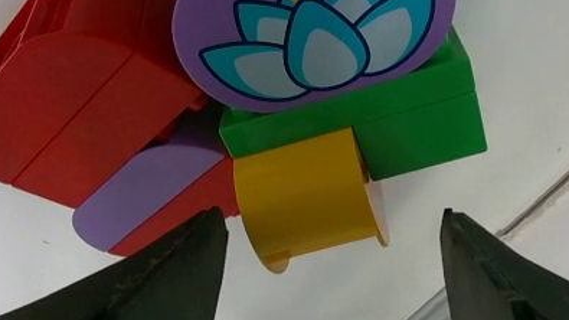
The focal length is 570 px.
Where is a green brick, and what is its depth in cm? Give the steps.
Position in the image: (445, 77)
Edge pixels: (224, 145), (469, 58)
Span in the image = √((469 − 224)² + (145 − 58)²) = 260 px
Actual span ≈ 6.3 cm
Depth = focal length × actual span / span in the image = 570 × 6.3 / 260 = 13.8 cm
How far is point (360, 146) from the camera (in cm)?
14.3
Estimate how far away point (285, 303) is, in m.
0.296
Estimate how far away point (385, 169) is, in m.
0.148
